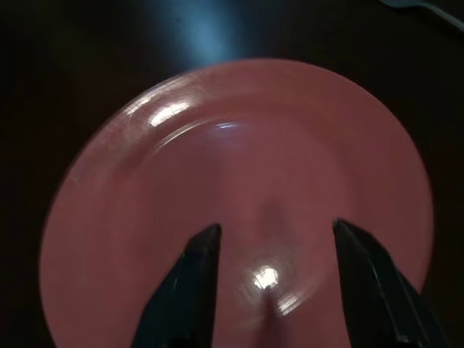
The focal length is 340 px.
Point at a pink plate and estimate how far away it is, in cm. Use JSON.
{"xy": [270, 149], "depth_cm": 21.7}
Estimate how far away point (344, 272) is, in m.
0.095
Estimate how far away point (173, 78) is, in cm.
23.8
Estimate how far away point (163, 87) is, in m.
0.237
